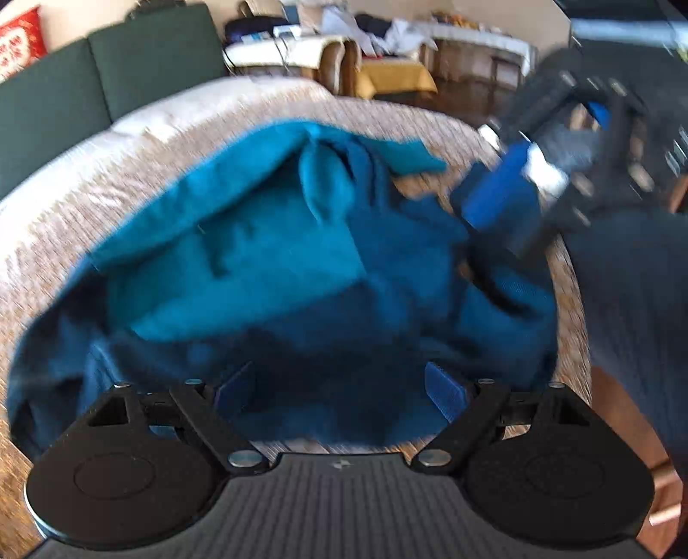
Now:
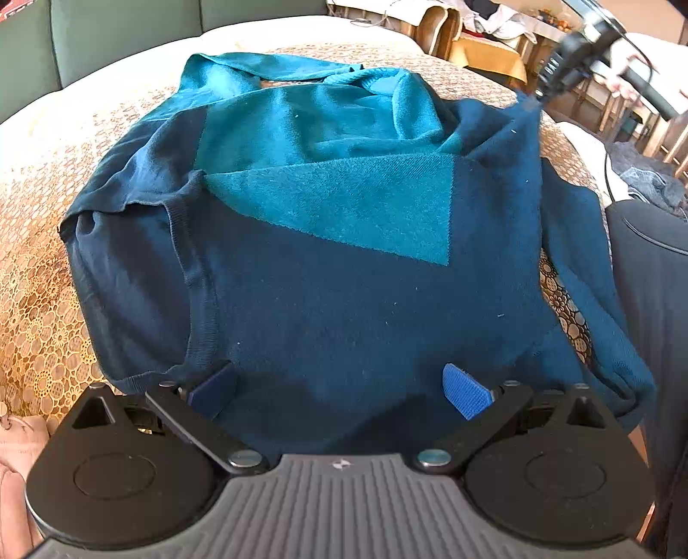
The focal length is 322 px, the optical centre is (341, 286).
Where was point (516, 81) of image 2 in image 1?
[426, 91]
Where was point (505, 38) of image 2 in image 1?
[405, 52]
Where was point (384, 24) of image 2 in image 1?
[284, 73]
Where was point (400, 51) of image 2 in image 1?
[304, 104]
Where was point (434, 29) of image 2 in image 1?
[334, 65]
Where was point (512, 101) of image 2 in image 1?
[431, 127]
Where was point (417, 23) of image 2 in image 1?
[317, 65]
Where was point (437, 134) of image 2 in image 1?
[356, 204]
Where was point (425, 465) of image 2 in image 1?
on the gripper
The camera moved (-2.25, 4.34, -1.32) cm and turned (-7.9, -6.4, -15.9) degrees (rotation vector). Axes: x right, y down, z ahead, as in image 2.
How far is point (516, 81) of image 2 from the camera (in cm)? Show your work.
Match in image 1: (426, 91)
Lens distortion: too large to triangulate
Depth: about 136.5 cm
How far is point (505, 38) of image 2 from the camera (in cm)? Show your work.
Match in image 1: (405, 52)
Lens distortion: too large to triangulate
Depth: about 118.9 cm
